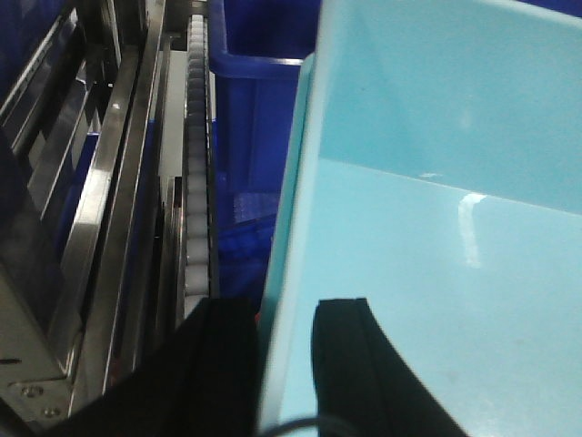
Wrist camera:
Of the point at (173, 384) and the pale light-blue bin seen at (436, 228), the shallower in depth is the point at (173, 384).
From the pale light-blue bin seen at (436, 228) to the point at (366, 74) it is 8.8 centimetres.
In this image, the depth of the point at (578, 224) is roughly 25.0 centimetres.
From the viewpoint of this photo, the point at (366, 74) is 23.1 centimetres away.
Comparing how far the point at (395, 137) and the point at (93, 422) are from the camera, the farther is the point at (395, 137).
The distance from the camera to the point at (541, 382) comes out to 20.8 centimetres.
